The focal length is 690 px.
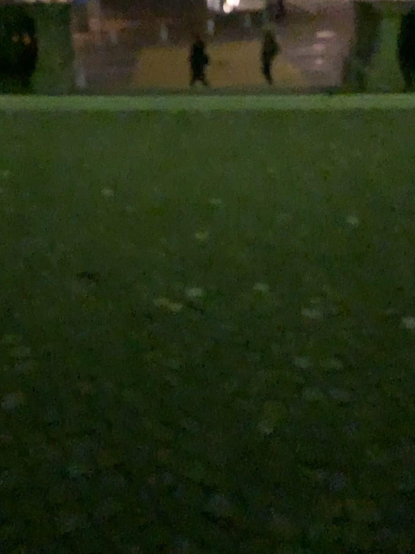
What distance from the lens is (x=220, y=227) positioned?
410 cm

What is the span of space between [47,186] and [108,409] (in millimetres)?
2701

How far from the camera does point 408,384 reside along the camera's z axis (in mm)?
2646

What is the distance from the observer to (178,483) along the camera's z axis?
2150mm

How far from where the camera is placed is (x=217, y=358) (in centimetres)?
280

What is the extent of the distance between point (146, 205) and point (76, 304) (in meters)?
1.41

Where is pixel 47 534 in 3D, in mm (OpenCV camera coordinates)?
(-443, 711, 1963)

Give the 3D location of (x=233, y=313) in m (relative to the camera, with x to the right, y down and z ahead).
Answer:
(0.11, 0.16, 3.14)

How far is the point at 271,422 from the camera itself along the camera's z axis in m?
2.43

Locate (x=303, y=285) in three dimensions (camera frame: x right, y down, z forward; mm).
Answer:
(465, 38, 3409)

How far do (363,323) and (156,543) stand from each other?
149 cm

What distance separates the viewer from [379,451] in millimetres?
2311

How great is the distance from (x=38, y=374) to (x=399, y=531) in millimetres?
1389

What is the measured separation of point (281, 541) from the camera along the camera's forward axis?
194cm

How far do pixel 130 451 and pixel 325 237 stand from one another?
6.82ft

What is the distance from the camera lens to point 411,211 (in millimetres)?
4344

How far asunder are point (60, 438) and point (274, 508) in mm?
743

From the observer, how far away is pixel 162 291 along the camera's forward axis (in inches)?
131
